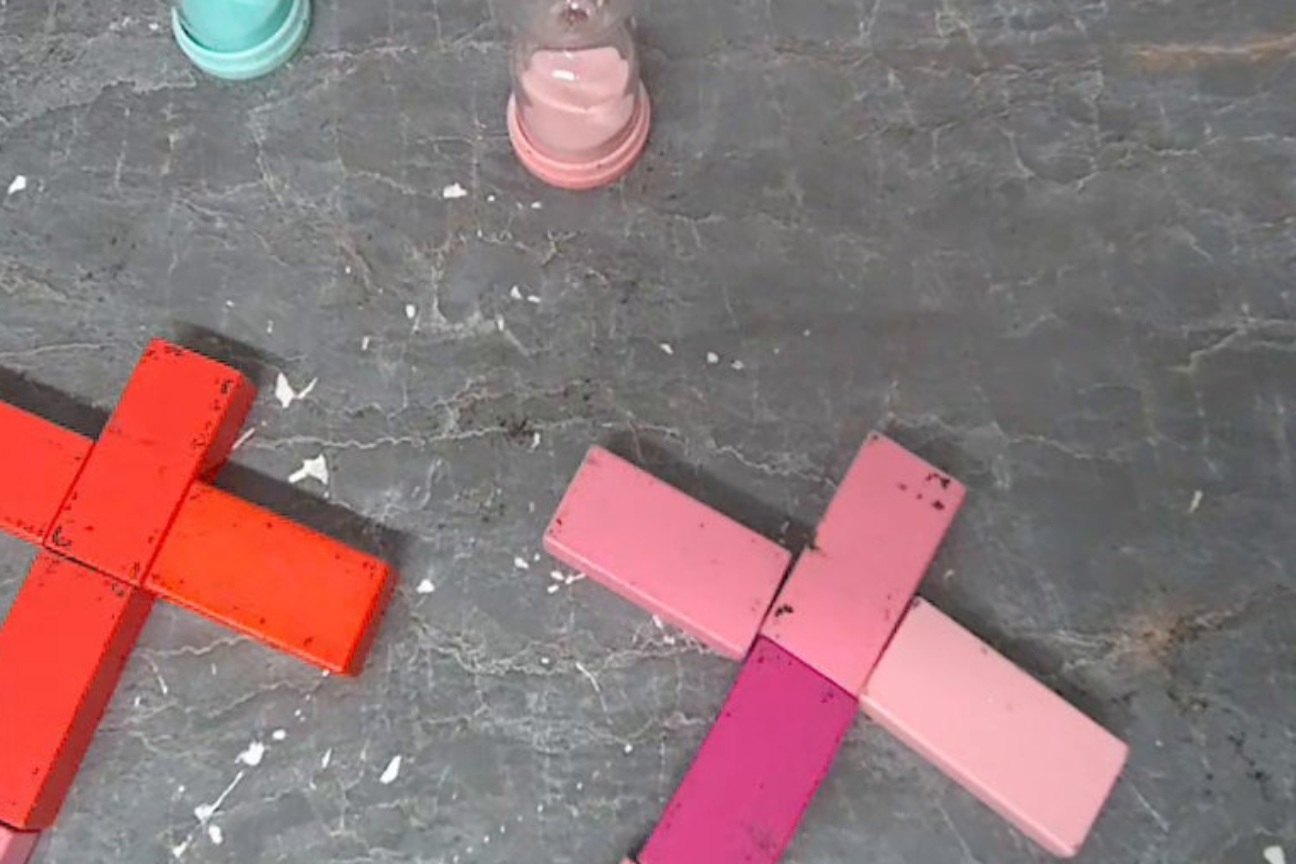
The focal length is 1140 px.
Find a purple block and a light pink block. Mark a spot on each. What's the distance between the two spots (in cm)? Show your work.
Purple block: at (766, 756), depth ≈ 28.1 cm
Light pink block: at (642, 536), depth ≈ 29.9 cm
Gap in the image plane ≈ 5.7 cm
Depth gap = 29.9 − 28.1 = 1.8 cm
Straight-line distance = √(gap in the image plane² + depth gap²) = √(5.7² + 1.8²) = 6.0 cm
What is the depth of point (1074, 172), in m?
0.343
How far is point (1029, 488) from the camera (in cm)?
31.3
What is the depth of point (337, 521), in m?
0.317
